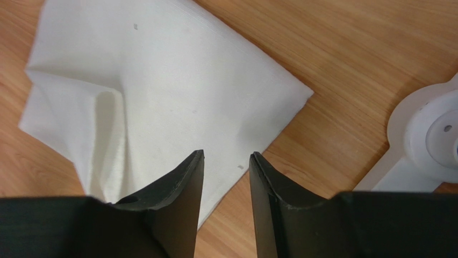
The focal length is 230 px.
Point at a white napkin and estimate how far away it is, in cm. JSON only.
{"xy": [158, 88], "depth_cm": 21.9}
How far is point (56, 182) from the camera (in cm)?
29.7
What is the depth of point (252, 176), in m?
0.125
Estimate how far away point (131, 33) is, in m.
0.216
